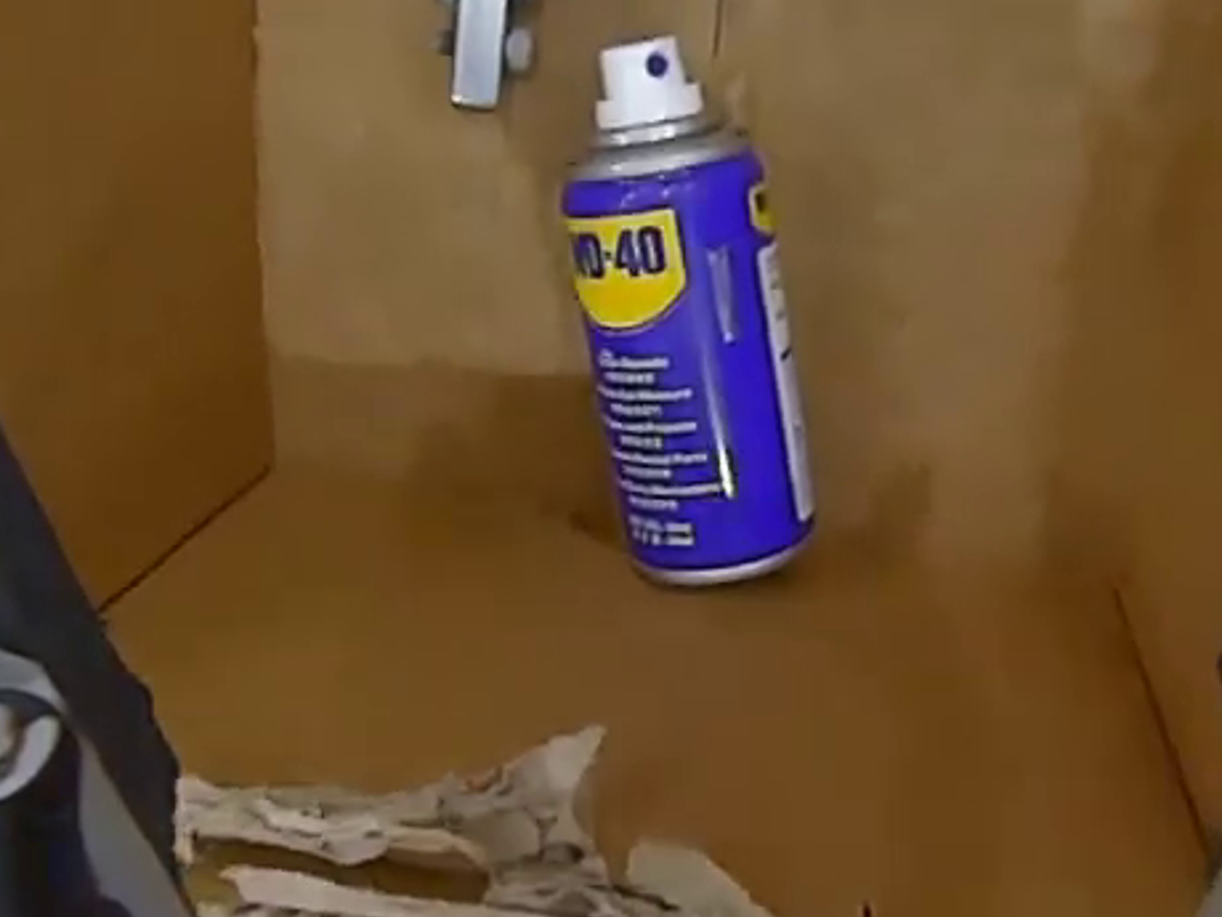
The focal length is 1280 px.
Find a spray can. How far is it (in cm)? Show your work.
Position in the image: (665, 213)
Edge pixels: (640, 44), (723, 580)
Size in the image = √((723 - 640)² + (580 - 44)²) = 542 px
True size ≈ 11.4 cm
Distance from the camera = focal length × true size / size in the image = 1280 × 11.4 / 542 = 26.9 cm
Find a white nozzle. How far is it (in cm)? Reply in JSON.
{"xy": [641, 78], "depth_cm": 26.1}
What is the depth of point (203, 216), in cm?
29.2
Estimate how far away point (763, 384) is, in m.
0.270
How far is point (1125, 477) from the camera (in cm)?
29.4
